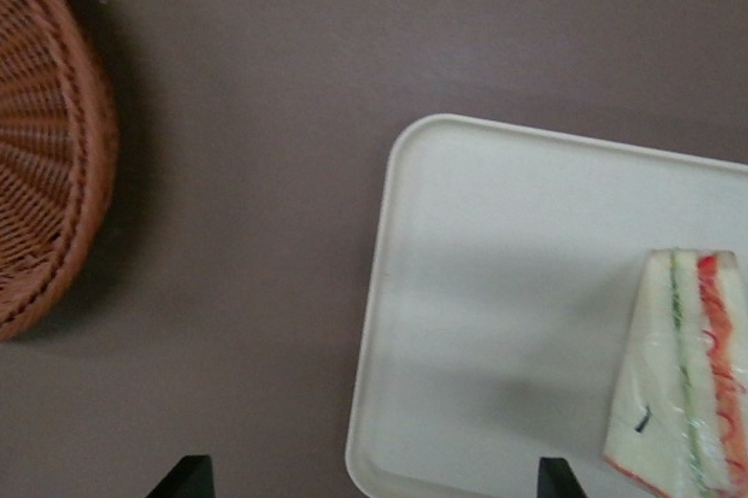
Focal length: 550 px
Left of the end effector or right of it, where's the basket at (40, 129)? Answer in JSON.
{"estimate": "left"}

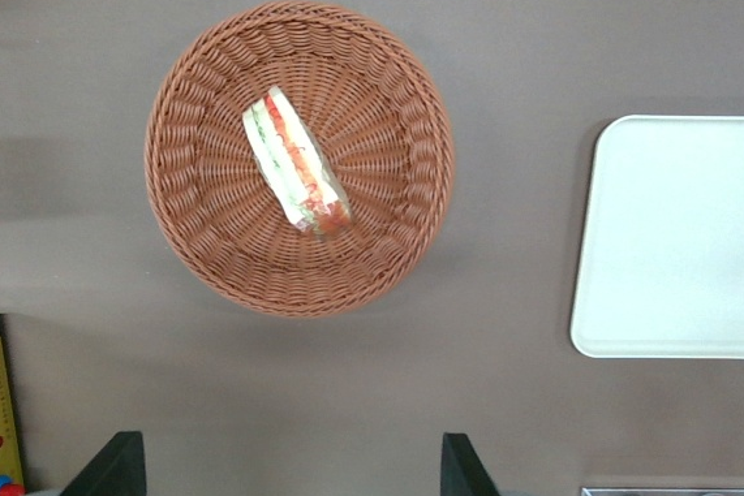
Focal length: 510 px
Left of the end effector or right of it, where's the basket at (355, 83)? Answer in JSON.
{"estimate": "right"}

